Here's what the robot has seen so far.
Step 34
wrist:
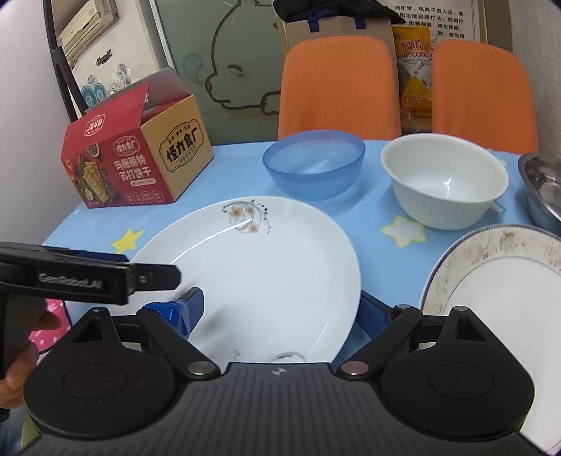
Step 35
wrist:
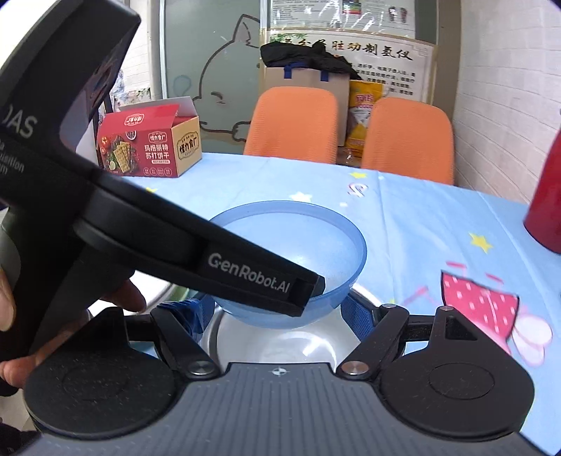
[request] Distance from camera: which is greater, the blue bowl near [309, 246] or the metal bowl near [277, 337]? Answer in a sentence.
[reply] The metal bowl is deeper.
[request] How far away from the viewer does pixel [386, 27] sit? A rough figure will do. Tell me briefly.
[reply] Maybe 978 millimeters.
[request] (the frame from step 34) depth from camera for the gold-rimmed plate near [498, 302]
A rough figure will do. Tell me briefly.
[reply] About 124 millimeters from the camera.
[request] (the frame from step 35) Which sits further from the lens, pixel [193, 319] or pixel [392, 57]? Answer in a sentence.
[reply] I think pixel [392, 57].
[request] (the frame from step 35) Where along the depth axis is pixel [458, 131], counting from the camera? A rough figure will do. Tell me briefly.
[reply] About 1040 millimeters.
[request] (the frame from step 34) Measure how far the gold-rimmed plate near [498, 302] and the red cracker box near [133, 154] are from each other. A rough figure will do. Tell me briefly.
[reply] Close to 382 millimeters.
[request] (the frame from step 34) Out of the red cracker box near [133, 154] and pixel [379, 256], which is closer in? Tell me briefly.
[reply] Should be pixel [379, 256].
